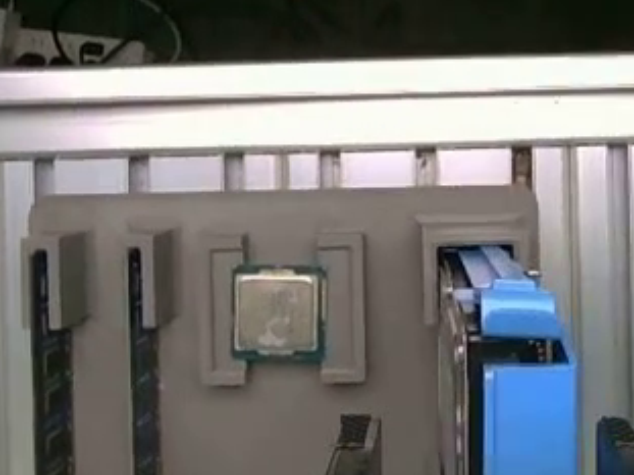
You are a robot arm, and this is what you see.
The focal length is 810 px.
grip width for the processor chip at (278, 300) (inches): 1.4
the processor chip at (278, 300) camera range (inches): 12.4
